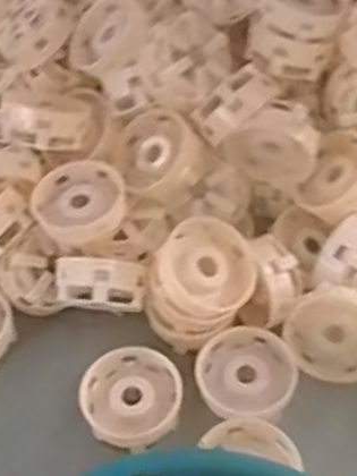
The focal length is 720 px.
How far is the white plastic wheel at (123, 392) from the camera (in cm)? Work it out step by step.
Opposite edges: (130, 346), (131, 451)
Actual size ≈ 7.3 cm
Size in pixels = sqrt((131 - 130)^2 + (451 - 346)^2) = 105 px
Distance from the camera = focal length * actual size / size in pixels = 720 * 7.3 / 105 = 50.1 cm
